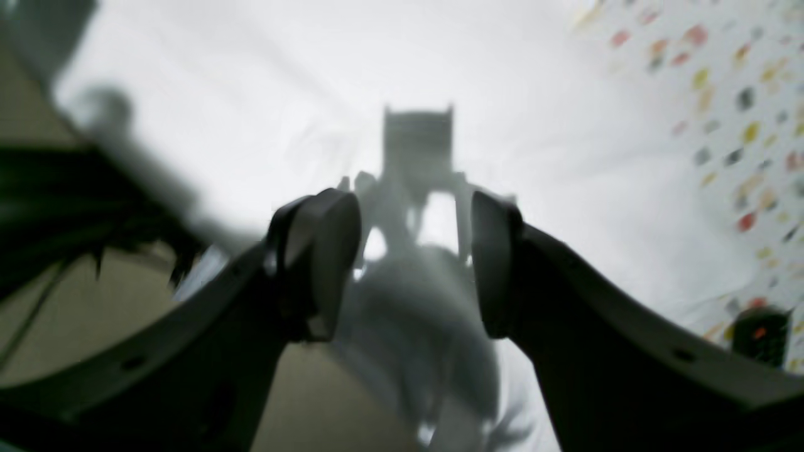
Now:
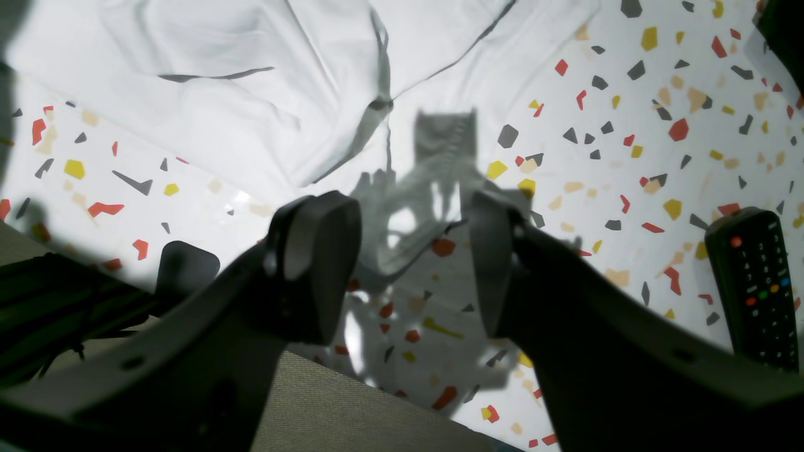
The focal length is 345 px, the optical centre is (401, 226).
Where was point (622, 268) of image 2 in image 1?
hidden
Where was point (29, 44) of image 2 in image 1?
out of view
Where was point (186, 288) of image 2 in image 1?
hidden
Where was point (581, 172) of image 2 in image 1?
[649, 235]
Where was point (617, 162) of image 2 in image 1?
[681, 235]
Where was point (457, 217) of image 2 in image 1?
hidden
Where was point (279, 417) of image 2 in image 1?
hidden
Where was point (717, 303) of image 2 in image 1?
hidden
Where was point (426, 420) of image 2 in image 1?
[372, 412]
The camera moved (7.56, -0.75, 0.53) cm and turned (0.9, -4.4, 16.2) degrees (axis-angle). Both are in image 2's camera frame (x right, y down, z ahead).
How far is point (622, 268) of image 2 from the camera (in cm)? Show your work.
Match in image 1: hidden, so can't triangulate
Depth ~ 24.1 cm
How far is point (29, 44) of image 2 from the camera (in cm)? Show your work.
Match in image 1: out of view, so can't triangulate
Depth ~ 20.7 cm
